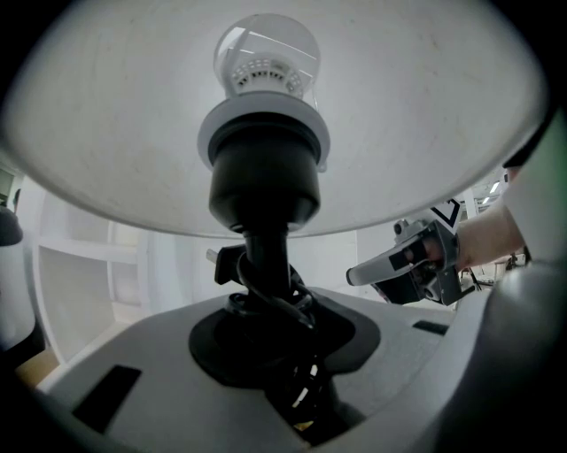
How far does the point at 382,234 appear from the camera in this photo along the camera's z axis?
50.6 centimetres

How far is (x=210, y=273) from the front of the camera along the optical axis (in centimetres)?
35.4

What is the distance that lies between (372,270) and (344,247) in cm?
47.2

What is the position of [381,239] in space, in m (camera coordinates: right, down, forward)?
(0.425, 0.059, 0.508)

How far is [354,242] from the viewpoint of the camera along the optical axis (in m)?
0.616

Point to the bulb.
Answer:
[265,53]

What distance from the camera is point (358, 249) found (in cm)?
61.2

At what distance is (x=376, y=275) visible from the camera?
13.9 centimetres

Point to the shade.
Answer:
[426, 116]

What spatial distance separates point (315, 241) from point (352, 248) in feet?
0.740

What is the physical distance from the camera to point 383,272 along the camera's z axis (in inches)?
5.29

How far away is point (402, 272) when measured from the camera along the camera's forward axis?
0.128m

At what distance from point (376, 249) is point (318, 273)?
11.41 inches

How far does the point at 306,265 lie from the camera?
0.487 m

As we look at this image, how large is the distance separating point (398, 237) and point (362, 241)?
1.466ft

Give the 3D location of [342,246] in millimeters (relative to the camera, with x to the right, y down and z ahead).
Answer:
(265, 94, 577)
